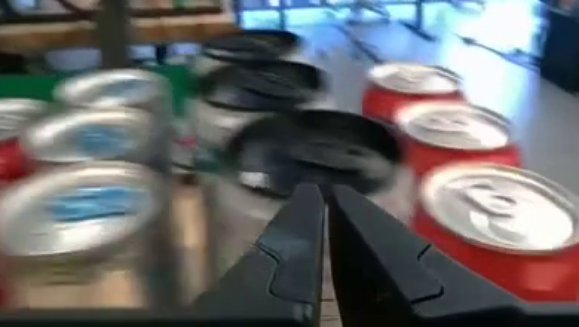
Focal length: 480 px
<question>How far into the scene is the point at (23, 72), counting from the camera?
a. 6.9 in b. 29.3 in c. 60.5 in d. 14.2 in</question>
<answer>c. 60.5 in</answer>
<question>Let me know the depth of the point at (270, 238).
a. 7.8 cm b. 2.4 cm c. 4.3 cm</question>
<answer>a. 7.8 cm</answer>
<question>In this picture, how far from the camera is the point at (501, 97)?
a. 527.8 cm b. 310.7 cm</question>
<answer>b. 310.7 cm</answer>
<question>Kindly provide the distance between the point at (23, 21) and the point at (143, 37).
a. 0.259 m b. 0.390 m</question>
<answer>b. 0.390 m</answer>
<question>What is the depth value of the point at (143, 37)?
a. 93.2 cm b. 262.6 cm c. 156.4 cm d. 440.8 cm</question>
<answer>c. 156.4 cm</answer>
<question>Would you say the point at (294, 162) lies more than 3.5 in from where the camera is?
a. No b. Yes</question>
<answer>b. Yes</answer>
